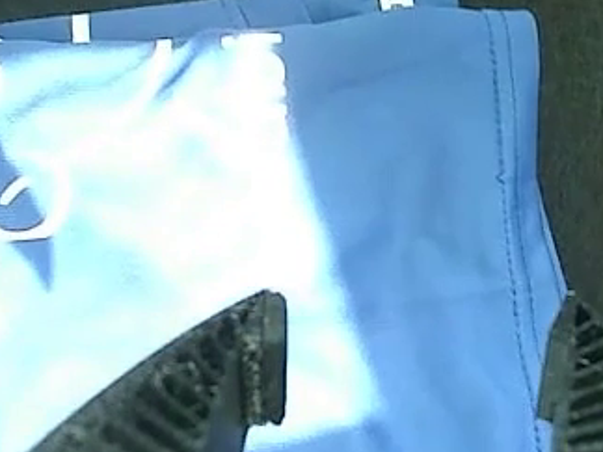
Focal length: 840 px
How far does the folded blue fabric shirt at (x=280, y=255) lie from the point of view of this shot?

0.249 m

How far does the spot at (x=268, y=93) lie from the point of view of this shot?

0.255 m

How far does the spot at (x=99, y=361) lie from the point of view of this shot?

0.238 m

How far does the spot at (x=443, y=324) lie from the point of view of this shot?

0.248 m

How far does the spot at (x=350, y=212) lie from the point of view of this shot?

0.254 m

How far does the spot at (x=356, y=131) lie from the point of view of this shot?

0.257 m

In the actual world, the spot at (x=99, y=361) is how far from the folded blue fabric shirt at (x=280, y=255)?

0.059 m

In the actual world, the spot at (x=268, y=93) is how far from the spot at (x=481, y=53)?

0.069 m

